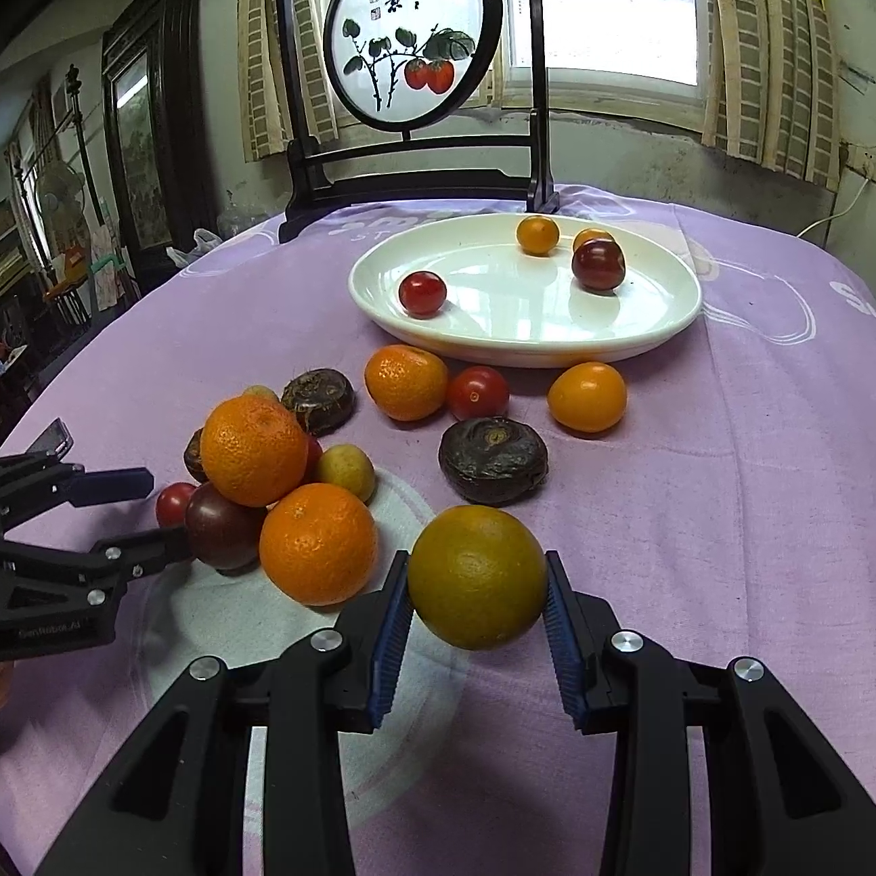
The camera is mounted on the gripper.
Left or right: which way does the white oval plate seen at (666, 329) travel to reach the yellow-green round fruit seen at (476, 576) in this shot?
Left.
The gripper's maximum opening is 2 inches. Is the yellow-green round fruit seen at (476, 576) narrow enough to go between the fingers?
Yes.
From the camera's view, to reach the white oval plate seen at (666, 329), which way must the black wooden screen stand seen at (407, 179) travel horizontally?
Right.
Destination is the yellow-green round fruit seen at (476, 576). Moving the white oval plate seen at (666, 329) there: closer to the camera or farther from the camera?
Closer.
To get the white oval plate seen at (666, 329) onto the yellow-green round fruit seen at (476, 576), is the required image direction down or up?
Down.
